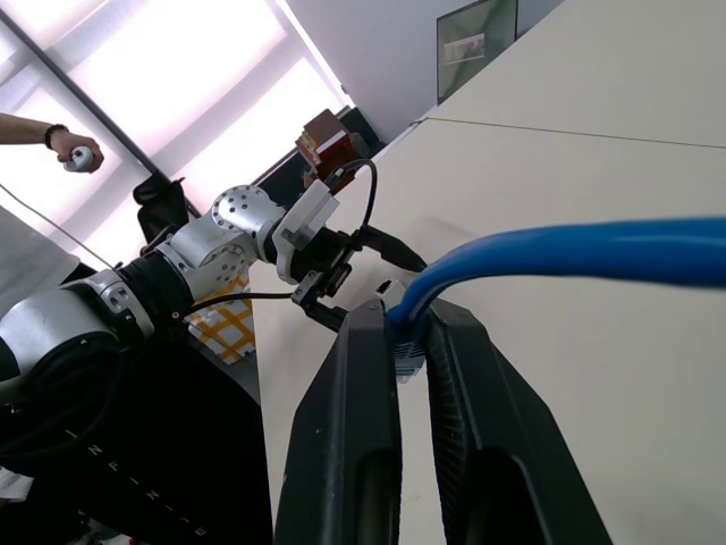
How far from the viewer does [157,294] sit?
14.42 inches

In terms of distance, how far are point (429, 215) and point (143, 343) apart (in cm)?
31.1

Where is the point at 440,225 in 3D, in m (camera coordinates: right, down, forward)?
(0.087, -0.050, 0.466)

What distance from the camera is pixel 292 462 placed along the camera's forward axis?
6.1cm

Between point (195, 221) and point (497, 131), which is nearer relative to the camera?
point (195, 221)

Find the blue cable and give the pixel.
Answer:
(589,251)

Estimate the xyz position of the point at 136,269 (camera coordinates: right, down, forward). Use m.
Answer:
(-0.181, -0.003, 0.367)

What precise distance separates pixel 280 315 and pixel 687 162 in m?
0.442

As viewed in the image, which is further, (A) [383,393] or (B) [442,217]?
(B) [442,217]

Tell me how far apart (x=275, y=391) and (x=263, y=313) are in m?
0.204

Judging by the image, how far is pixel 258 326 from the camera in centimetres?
61.3

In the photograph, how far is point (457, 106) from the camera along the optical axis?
2.324 feet

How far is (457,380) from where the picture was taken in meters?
0.068

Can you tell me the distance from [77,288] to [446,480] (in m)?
0.361

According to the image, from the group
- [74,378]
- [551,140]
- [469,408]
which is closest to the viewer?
[469,408]

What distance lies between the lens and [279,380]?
43.8 centimetres

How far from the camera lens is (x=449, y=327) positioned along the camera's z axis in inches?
3.08

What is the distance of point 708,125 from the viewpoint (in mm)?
328
